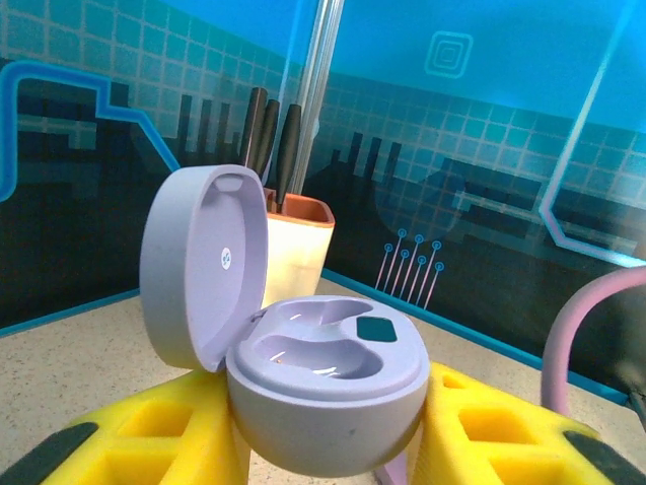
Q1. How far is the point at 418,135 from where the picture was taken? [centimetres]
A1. 76.7 cm.

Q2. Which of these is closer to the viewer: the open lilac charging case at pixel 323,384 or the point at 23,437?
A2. The open lilac charging case at pixel 323,384.

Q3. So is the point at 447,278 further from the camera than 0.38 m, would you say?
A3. Yep.

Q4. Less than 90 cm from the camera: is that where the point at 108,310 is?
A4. Yep.

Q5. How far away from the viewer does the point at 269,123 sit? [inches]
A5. 19.1 in.

